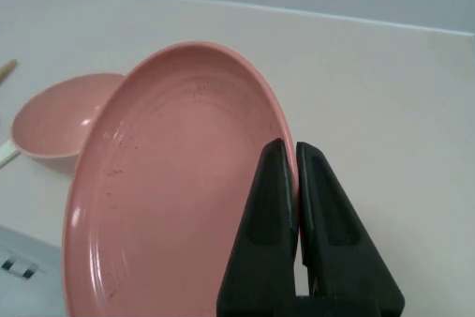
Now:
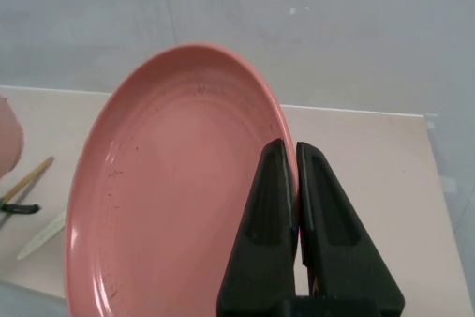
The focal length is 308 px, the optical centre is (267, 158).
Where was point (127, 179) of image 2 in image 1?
moved
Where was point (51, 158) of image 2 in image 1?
[14, 61]
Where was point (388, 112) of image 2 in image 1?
[429, 26]
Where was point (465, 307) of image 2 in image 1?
out of view
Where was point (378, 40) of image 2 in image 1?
out of view
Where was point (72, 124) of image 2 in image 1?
[42, 21]
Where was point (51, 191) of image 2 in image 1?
[12, 103]
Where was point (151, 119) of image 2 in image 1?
moved
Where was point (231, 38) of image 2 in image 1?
out of view
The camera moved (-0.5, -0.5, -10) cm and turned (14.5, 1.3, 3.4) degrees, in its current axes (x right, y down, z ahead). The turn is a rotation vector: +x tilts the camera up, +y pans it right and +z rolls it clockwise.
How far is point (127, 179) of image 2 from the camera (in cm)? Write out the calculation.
In image 1: it moved, so can't triangulate
Depth by eye: about 19.2 cm
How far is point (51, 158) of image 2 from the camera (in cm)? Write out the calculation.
In image 1: (14, 61)
Lens distortion: small
Corrected for the turn = (14, 61) rotated by (-14.5, -1.3, -3.4) degrees = (10, 156)
Parallax in x = 10 - 51 = -41 px
Pixels from centre = 10 - 267 = -257 px
Depth = (focal length * move right - pixels from centre * move ahead) / parallax = (308 * (-0.5) - (-257) * (-10)) / (-41) = (-154 - 2570) / (-41) = -2724 / (-41) = 66.4 cm
